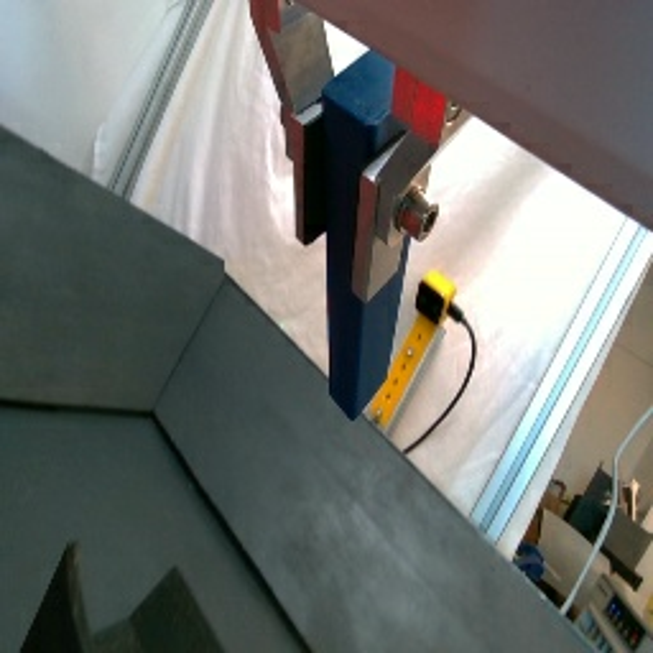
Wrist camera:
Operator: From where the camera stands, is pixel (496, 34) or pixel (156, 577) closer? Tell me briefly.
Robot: Pixel (496, 34) is in front.
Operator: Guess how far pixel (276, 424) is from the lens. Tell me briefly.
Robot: 516mm.
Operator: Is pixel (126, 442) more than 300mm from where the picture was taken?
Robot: yes
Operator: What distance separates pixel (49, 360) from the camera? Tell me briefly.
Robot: It's roughly 410mm from the lens.
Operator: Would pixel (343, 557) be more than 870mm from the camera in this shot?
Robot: no
